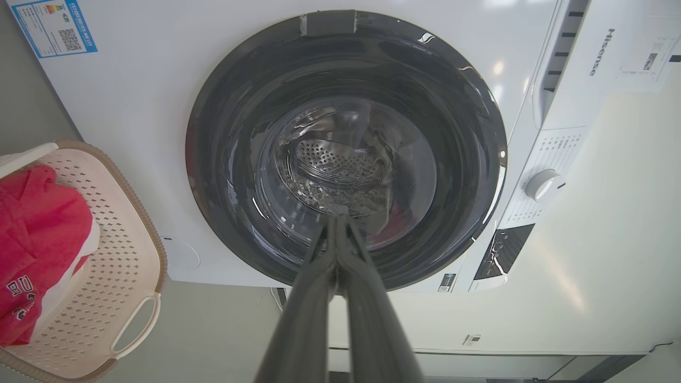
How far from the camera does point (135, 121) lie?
498 mm

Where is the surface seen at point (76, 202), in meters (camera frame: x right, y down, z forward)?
(-0.471, 0.003, 0.449)

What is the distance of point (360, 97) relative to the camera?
0.411 meters

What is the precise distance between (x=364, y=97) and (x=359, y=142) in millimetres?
88

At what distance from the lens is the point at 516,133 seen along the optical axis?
1.524 ft

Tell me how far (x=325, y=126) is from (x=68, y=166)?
17.16 inches

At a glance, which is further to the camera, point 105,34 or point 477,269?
point 477,269

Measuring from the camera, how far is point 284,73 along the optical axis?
1.319 ft

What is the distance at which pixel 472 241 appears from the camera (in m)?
0.505

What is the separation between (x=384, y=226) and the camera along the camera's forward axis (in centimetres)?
56.2

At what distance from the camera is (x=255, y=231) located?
562 millimetres

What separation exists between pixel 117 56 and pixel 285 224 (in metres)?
0.434

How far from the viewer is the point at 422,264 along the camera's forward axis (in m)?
0.541

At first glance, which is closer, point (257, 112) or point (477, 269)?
point (257, 112)

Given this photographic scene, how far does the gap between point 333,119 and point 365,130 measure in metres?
0.057

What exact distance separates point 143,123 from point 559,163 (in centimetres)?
80.9

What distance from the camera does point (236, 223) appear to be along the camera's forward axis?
21.26 inches

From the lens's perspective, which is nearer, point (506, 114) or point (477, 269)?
point (506, 114)

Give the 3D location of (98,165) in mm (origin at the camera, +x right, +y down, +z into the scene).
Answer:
(-409, -61, 429)

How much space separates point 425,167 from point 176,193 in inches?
20.49

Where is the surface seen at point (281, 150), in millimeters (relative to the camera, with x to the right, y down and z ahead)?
(-114, -100, 508)
